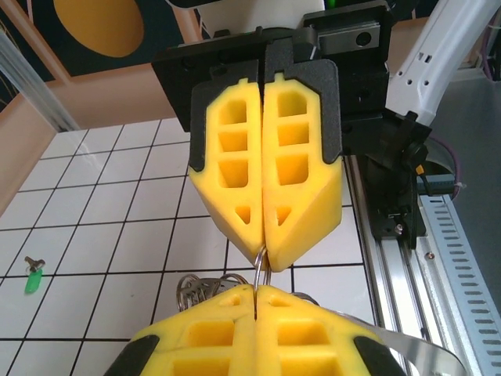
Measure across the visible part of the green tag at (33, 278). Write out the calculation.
True span ≈ 3.7 cm
Opposite edges: (30, 293), (36, 270)
Span in the image = sqrt((36 - 30)^2 + (293 - 270)^2) = 24 px
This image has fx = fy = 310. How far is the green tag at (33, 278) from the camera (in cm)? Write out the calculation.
Distance = focal length * true span / span in the image = 310 * 3.7 / 24 = 47.8 cm
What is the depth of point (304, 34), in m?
0.121
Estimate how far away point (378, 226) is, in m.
0.450
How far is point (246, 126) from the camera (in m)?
0.109
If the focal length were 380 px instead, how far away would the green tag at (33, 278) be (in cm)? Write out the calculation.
Distance = focal length * true span / span in the image = 380 * 3.7 / 24 = 58.6 cm
